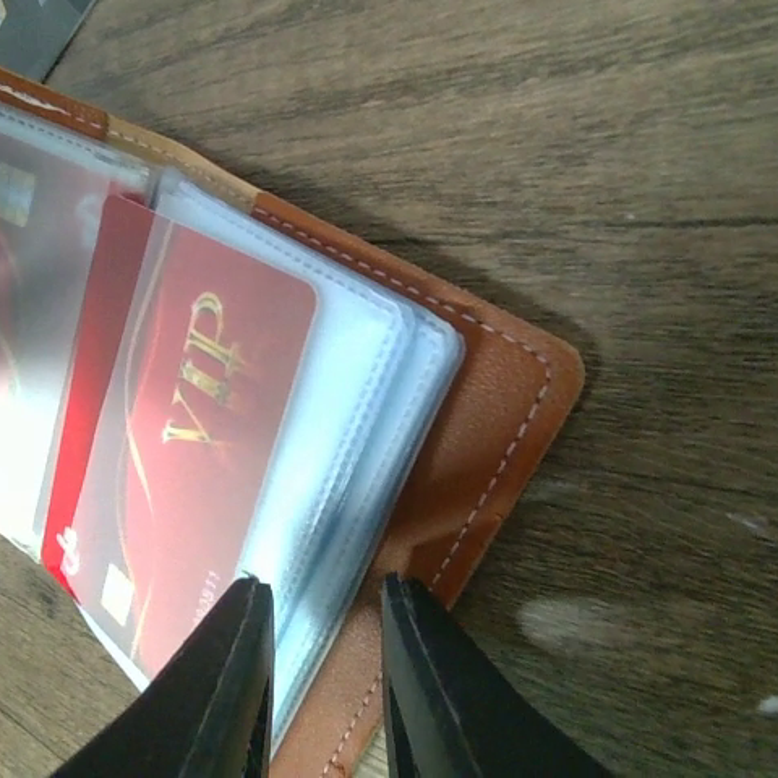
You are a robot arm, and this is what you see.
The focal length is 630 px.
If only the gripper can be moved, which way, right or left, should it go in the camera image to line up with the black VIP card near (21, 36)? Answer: left
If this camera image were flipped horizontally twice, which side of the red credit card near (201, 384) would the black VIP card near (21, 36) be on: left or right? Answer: left
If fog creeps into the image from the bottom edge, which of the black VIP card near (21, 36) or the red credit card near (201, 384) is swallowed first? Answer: the red credit card
